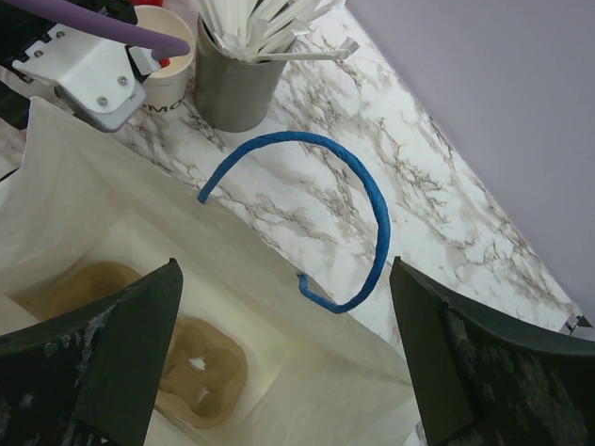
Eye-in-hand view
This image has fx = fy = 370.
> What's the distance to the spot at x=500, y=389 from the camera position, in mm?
69
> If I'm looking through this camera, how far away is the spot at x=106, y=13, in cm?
27.9
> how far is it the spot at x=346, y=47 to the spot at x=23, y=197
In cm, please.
22.9
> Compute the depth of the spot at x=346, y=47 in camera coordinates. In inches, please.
10.4
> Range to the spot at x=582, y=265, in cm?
57.9
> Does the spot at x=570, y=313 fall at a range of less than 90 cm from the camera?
yes
